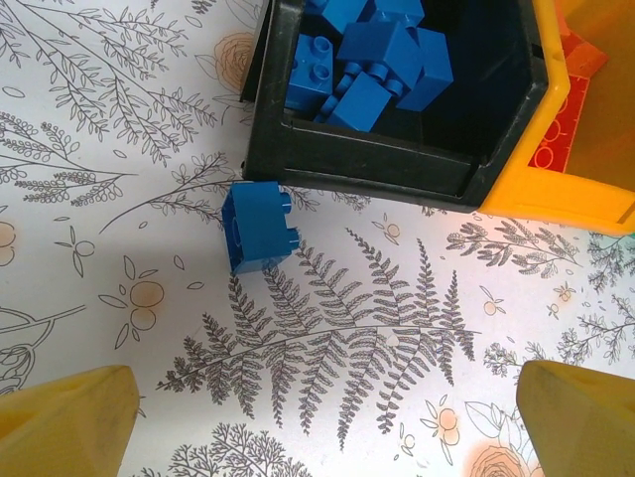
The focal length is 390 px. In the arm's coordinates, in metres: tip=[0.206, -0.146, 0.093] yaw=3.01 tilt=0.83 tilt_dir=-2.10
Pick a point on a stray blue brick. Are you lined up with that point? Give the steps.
Stray blue brick: at (256, 224)
Going straight down, the gripper lands at: (253, 372)
Gap right in the image ≈ -0.007 m
Gap up in the image ≈ 0.056 m
Image right, in the arm's axes = (cos(yaw), sin(yaw)) = (cos(3.01), sin(3.01)) = (-0.991, 0.131)
Image up, in the arm's axes = (-sin(yaw), cos(yaw)) = (-0.131, -0.991)
Move = gap right * image right + gap up * image up = -0.007 * (-0.991, 0.131) + 0.056 * (-0.131, -0.991) = (0.000, -0.056) m
Goal = tip + move = (0.206, -0.146) + (0.000, -0.056) = (0.206, -0.202) m
Length of the move = sqrt(0.000^2 + (-0.056)^2) = 0.056 m
Lined up (within 0.02 m)? 0.056 >= 0.02, so no
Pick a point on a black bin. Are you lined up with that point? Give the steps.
Black bin: at (378, 165)
Going straight down, the gripper lands at: (253, 372)
Gap right in the image ≈ 0.044 m
Gap up in the image ≈ 0.087 m
Image right, in the arm's axes = (cos(yaw), sin(yaw)) = (cos(3.01), sin(3.01)) = (-0.991, 0.131)
Image up, in the arm's axes = (-sin(yaw), cos(yaw)) = (-0.131, -0.991)
Move = gap right * image right + gap up * image up = 0.044 * (-0.991, 0.131) + 0.087 * (-0.131, -0.991) = (-0.055, -0.080) m
Goal = tip + move = (0.206, -0.146) + (-0.055, -0.080) = (0.151, -0.226) m
Length of the move = sqrt((-0.055)^2 + (-0.080)^2) = 0.097 m
Lined up (within 0.02 m)? 0.097 >= 0.02, so no
